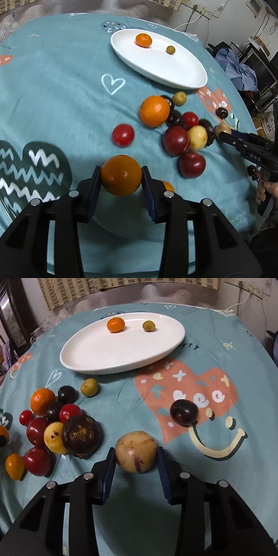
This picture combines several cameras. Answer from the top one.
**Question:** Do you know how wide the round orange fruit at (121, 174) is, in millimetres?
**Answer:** Approximately 34 millimetres.

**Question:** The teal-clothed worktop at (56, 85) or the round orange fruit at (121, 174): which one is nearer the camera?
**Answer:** Closer: the round orange fruit

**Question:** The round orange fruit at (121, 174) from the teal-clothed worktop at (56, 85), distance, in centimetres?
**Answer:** They're about 18.1 centimetres apart.

